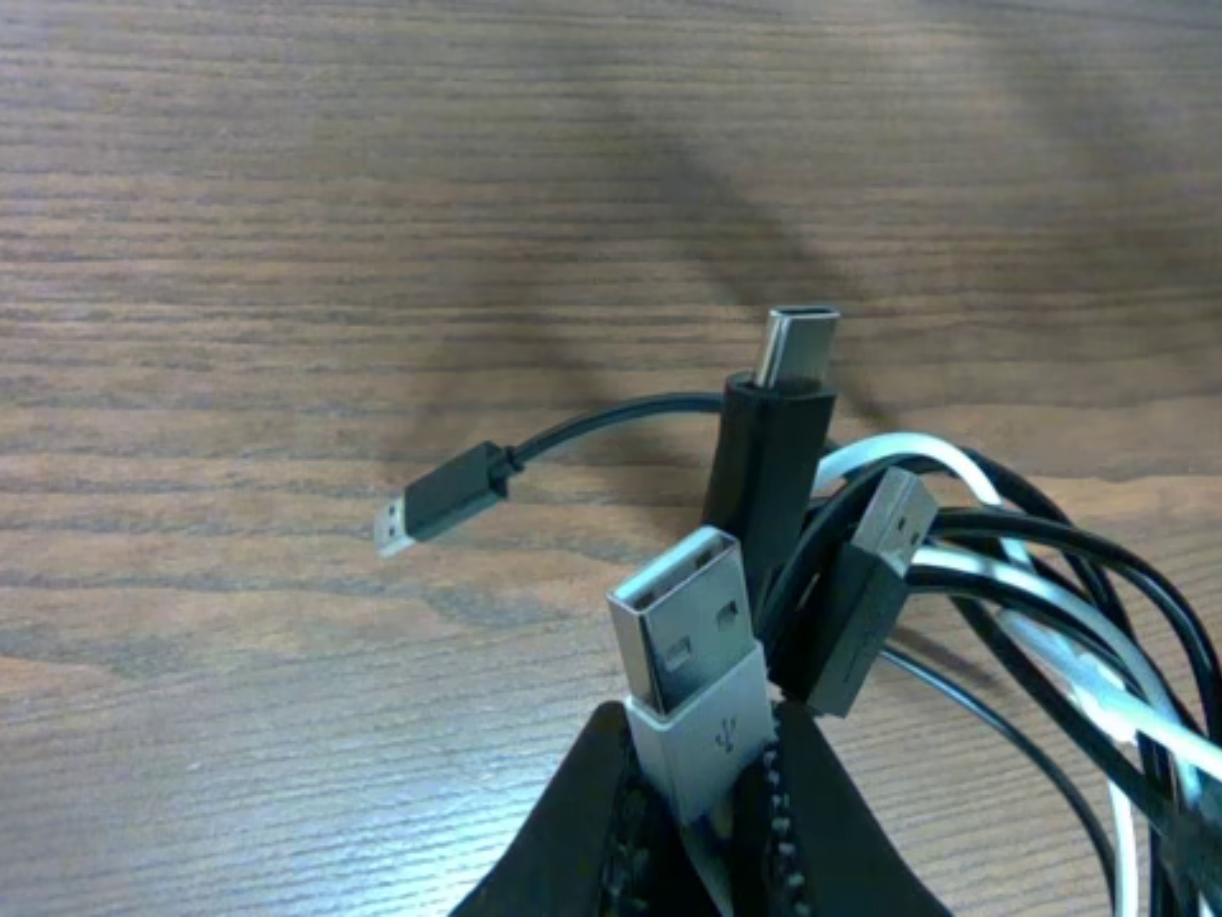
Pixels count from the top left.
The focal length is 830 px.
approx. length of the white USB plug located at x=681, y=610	0.025 m.
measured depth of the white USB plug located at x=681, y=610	0.074 m.
